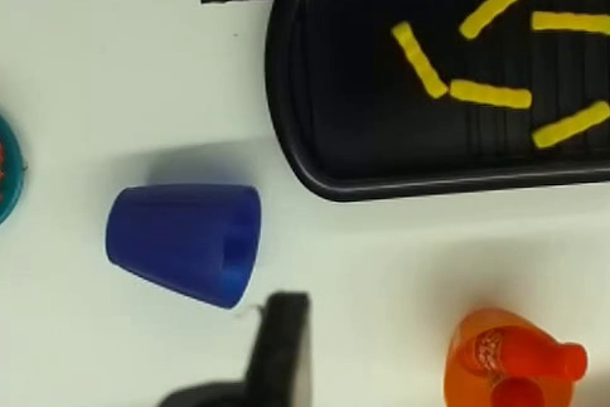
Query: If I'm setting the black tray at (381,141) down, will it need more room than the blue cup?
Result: Yes.
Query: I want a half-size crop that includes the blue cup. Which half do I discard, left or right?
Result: Right.
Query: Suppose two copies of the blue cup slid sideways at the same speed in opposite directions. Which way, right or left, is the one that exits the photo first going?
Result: Left.
